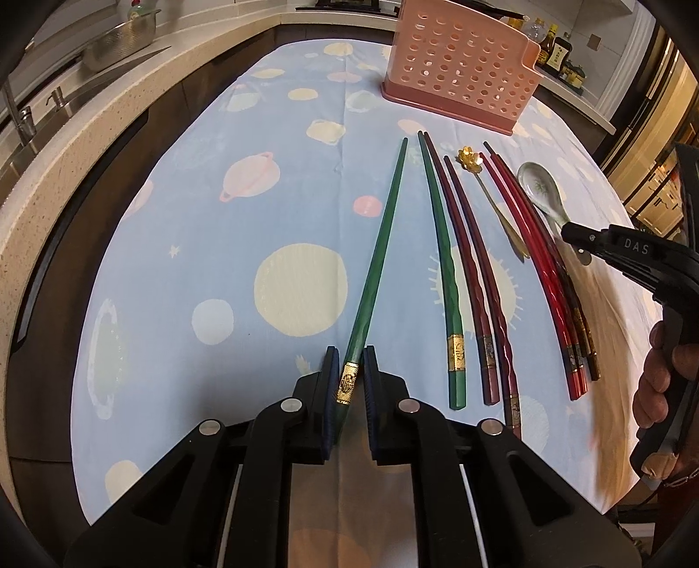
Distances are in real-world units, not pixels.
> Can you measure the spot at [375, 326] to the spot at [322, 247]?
About 54 mm
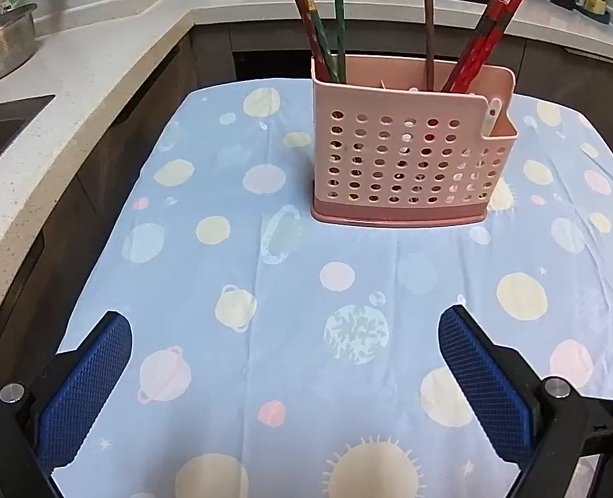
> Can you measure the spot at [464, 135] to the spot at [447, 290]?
About 132 mm
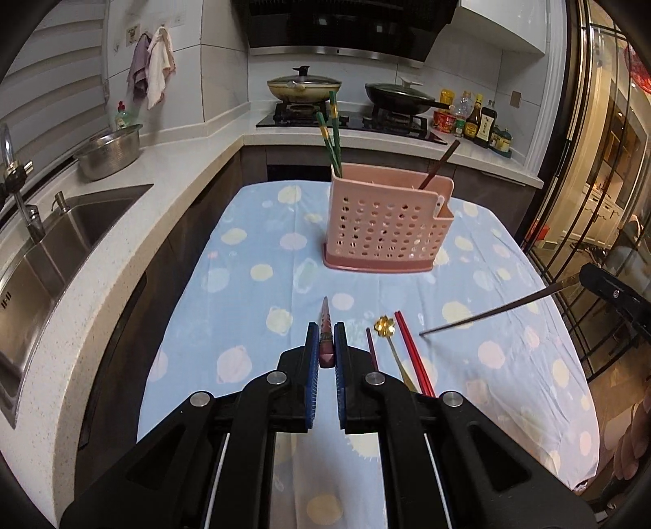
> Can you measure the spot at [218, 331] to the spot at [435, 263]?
About 358 mm
